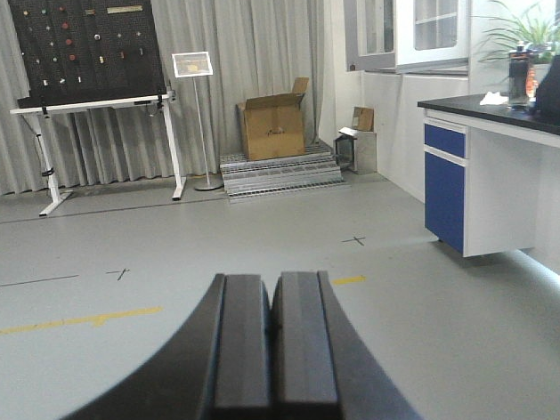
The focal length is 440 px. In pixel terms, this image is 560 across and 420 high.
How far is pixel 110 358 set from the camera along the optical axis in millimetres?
1691

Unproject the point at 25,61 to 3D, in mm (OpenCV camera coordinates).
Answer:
(-1908, -1112, 3228)

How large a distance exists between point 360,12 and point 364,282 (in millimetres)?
1882

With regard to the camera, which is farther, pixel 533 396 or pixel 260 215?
pixel 260 215

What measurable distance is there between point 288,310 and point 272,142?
3678mm

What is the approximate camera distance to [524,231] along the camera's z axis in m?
2.037

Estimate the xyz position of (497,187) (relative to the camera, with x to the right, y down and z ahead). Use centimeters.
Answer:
(94.7, -10.1, 194.8)

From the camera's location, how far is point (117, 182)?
424.5 cm

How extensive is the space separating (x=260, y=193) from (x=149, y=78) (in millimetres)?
1233

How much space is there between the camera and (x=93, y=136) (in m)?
3.987

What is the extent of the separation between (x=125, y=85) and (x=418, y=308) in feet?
8.760

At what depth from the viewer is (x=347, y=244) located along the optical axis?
2.490 metres

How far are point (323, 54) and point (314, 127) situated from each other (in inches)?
27.03

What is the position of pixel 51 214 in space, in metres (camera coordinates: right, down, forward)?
(-1.833, 0.038, 3.506)

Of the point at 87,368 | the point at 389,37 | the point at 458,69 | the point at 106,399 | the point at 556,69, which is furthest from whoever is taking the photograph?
the point at 389,37

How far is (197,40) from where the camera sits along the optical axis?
3928 millimetres

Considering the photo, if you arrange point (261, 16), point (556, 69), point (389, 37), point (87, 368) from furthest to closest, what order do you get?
point (261, 16) > point (389, 37) > point (87, 368) > point (556, 69)

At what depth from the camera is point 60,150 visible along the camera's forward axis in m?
4.047

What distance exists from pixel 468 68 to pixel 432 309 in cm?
124.1

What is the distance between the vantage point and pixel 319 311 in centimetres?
9.8

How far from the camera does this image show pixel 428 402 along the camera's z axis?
1368 mm

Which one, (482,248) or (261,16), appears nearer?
(482,248)

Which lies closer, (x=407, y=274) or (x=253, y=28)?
(x=407, y=274)
